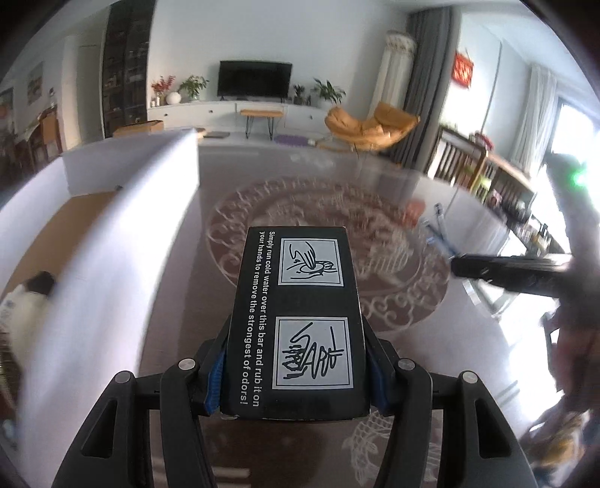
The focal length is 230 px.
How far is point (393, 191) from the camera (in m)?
0.468
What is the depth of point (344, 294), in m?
0.101
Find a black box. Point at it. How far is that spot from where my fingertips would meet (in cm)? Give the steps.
Where the fingertips would meet: pixel (293, 318), depth: about 13.1 cm
Black box: pixel (298, 319), depth: about 9.3 cm
Forward = object depth - fingertip depth = 9.3 - 13.1 = -3.8 cm
Right of the fingertips: about 0.2 cm
Down from the fingertips: about -0.9 cm
Straight-line distance = sqrt(forward^2 + right^2 + down^2) = sqrt((-3.8)^2 + 0.2^2 + (-0.9)^2) = 3.9 cm
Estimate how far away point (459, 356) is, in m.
0.186
